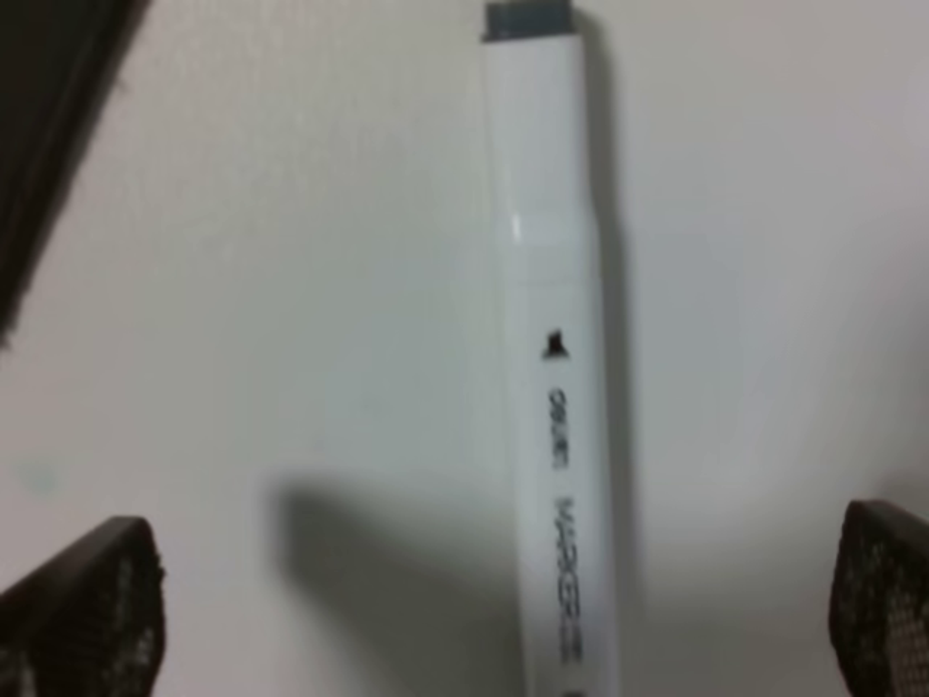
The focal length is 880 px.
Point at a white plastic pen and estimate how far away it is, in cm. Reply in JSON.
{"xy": [533, 50], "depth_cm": 11.3}
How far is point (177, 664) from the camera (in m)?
0.162
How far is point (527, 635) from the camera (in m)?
0.140
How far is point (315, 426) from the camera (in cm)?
14.7
